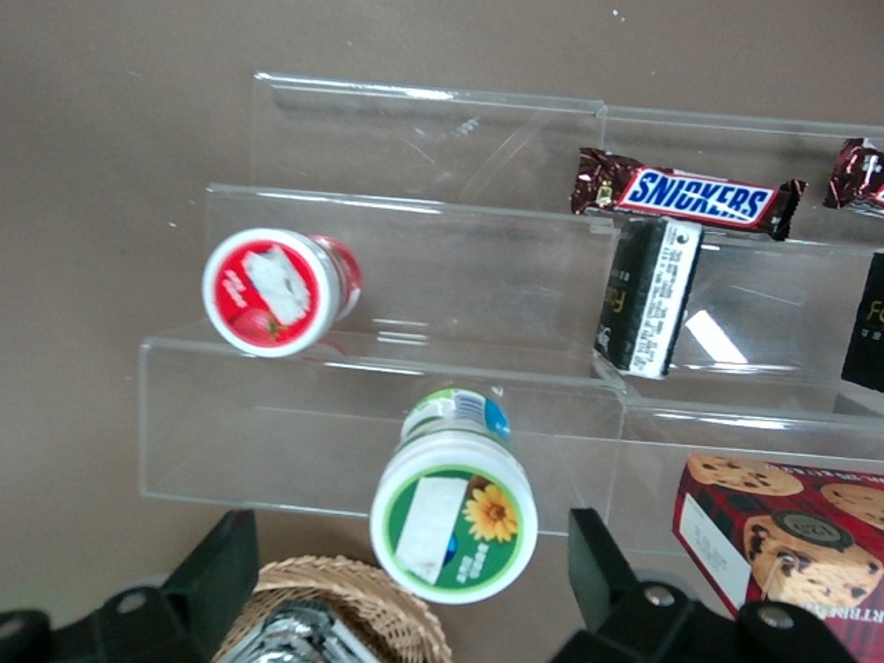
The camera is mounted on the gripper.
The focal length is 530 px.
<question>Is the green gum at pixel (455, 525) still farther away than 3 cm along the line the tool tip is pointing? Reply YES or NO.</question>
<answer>NO</answer>
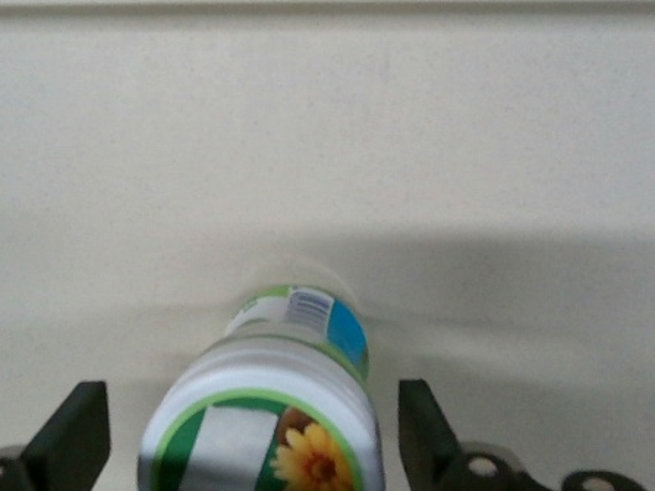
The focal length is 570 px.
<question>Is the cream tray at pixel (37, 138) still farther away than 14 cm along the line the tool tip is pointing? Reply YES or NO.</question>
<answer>NO</answer>
